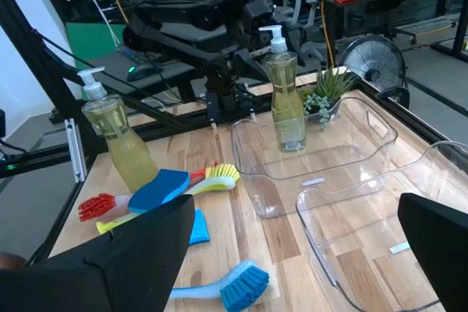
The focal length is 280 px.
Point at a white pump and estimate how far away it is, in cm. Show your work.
Position in the image: (93, 87)
Opposite edges: (91, 69), (95, 99)
Apparent span = sqrt((95 - 91)^2 + (99 - 69)^2) = 30 px
Real span: about 4.6 cm
Depth = focal length * real span / apparent span = 280 * 4.6 / 30 = 42.9 cm
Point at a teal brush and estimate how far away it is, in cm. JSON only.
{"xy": [239, 289], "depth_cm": 34.3}
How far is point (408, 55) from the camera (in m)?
3.120
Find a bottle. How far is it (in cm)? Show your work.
Position in the image: (102, 108)
Opposite edges: (82, 70), (146, 183)
Apparent span = sqrt((146 - 82)^2 + (183 - 70)^2) = 130 px
Real span: about 21.5 cm
Depth = focal length * real span / apparent span = 280 * 21.5 / 130 = 46.3 cm
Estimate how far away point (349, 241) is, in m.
0.409
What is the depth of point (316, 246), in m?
0.410
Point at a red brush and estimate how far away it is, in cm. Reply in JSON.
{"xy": [97, 204], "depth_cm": 48.7}
